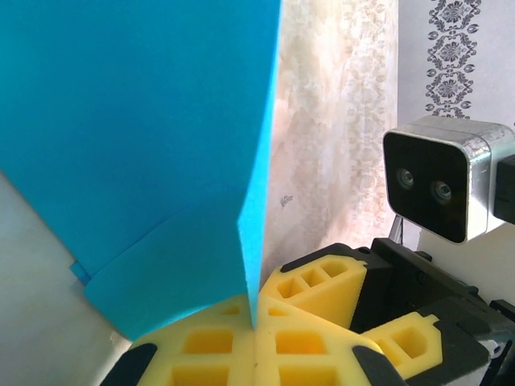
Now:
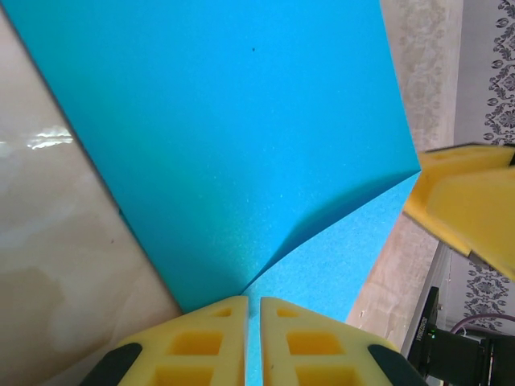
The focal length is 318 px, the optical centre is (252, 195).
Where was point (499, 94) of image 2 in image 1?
[436, 65]
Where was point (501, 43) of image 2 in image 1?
[435, 15]
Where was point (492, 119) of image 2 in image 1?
[431, 90]
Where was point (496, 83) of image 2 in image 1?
[434, 54]
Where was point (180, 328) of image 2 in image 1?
on the gripper
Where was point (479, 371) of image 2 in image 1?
hidden
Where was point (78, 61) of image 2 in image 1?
out of view
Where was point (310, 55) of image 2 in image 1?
out of view
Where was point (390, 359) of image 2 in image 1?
on the gripper
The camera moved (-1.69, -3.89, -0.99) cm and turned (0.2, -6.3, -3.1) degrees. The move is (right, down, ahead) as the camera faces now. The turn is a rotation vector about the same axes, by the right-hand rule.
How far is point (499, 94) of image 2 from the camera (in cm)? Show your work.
Same point in image 1: (436, 65)
Lens distortion: small
With the camera's turn undone = (436, 65) rotated by (-0.2, 6.3, 3.1) degrees = (493, 68)
Shift in y = 68 − 94 = -26 px
Pixels from centre = 68 − 195 = -127 px
Depth = (focal length × move down − pixels from centre × move ahead) ÷ shift = (318 × (-3.89) − (-127) × (-0.99)) ÷ (-26) = (-1237.02 − 125.73) ÷ (-26) = -1362.75 ÷ (-26) = 52.4 cm
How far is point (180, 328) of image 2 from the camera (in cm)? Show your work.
Same point in image 1: it moves with the camera, so can't triangulate
Depth ≈ 7.0 cm
